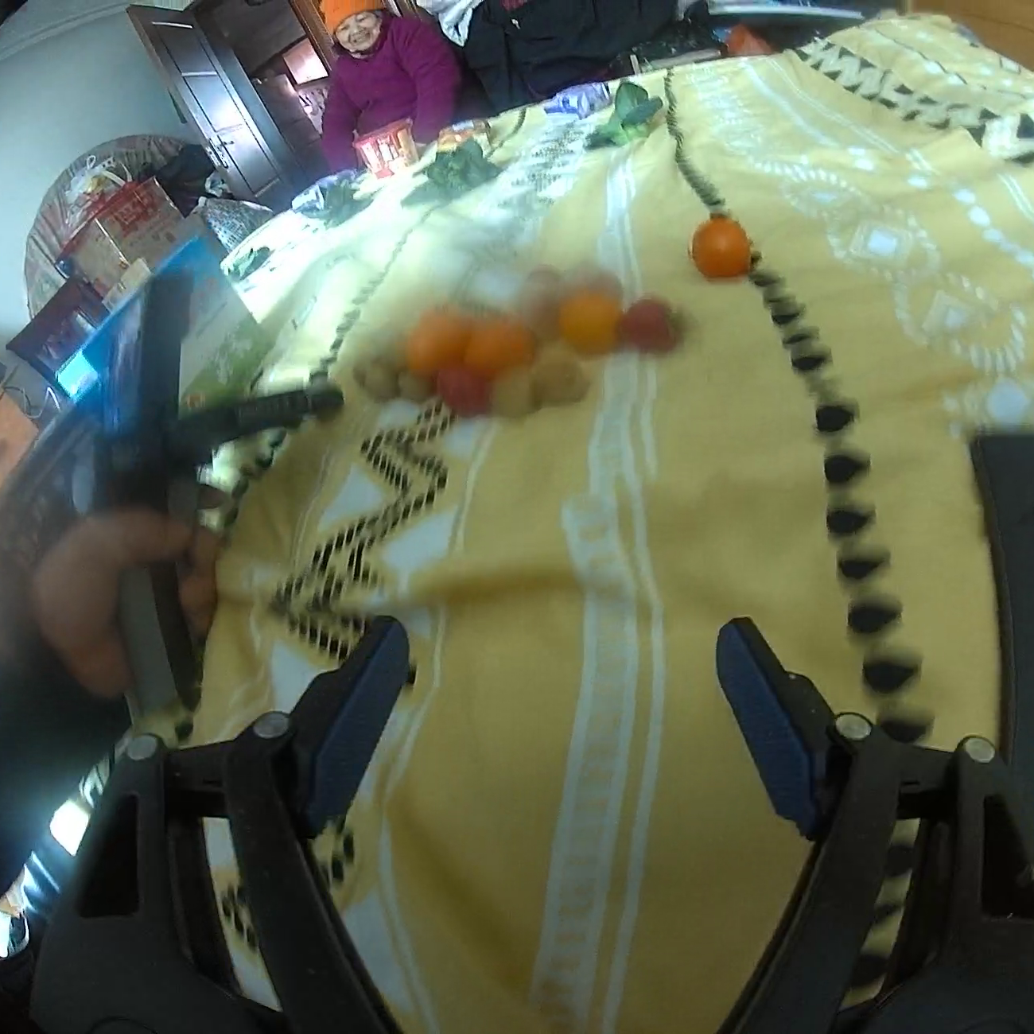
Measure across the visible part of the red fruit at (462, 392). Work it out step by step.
Actual span ≈ 2.8 cm
Opposite edges: (437, 392), (490, 392)
Span in the image = 490 − 437 = 53 px
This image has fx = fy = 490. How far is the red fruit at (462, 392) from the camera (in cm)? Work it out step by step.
Distance from the camera = focal length × actual span / span in the image = 490 × 2.8 / 53 = 25.9 cm
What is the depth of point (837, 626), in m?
0.13
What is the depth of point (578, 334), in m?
0.24
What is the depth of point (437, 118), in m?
1.06
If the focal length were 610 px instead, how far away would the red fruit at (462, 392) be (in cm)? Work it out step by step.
Distance from the camera = focal length × actual span / span in the image = 610 × 2.8 / 53 = 32.2 cm
